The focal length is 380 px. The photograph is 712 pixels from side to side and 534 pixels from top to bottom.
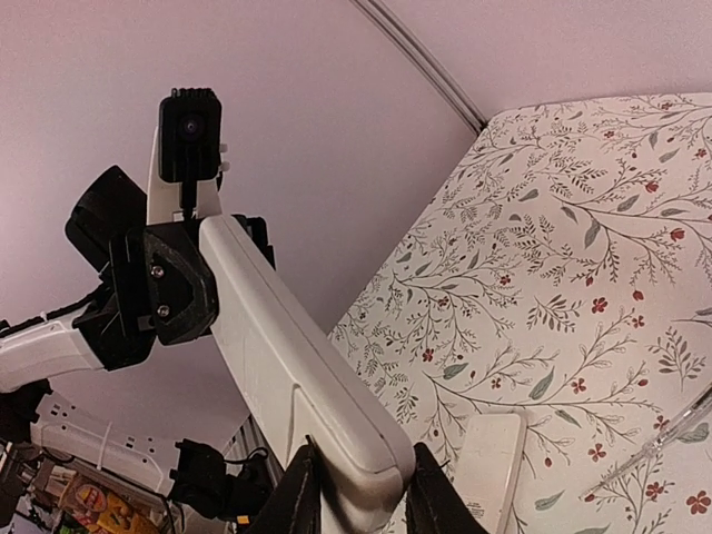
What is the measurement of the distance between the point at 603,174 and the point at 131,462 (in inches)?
26.17

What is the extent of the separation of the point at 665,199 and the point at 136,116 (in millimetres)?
711

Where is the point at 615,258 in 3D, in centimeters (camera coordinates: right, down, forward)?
(25.1, -0.6, 31.1)

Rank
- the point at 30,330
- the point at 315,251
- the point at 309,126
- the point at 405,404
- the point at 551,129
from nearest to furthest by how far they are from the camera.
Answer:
the point at 30,330
the point at 405,404
the point at 551,129
the point at 309,126
the point at 315,251

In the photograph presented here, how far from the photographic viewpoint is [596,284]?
0.314 meters

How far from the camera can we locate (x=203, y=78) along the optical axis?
527 mm

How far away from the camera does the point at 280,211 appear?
2.043 feet

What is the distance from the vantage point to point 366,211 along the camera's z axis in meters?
0.684

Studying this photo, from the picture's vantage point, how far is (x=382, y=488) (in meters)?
0.072

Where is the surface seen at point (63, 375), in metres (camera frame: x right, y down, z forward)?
(-0.524, 0.197, 0.518)

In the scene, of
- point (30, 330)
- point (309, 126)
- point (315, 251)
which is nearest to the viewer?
point (30, 330)

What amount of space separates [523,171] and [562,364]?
0.312 m

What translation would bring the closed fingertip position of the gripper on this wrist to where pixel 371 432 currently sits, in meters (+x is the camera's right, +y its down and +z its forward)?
(0.002, -0.016, -0.016)

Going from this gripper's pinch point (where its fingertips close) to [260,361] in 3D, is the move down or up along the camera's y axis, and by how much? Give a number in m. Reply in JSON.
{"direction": "up", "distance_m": 0.024}

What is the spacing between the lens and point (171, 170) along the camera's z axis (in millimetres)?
194

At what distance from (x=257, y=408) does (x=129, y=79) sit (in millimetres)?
594

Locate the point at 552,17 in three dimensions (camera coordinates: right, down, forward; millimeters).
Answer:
(267, -340, 397)

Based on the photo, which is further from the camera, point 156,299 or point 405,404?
point 405,404

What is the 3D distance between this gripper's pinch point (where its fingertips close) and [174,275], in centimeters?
14.0

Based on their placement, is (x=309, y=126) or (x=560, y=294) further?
(x=309, y=126)

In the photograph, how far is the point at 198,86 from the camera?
1.740ft

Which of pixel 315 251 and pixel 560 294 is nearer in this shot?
pixel 560 294

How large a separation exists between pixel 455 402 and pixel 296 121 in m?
0.494

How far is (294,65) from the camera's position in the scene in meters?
0.582

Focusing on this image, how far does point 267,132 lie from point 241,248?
0.512 metres

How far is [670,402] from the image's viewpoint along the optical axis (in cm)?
20.1

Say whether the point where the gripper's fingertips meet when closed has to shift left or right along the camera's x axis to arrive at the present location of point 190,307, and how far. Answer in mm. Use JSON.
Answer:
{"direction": "left", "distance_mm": 75}
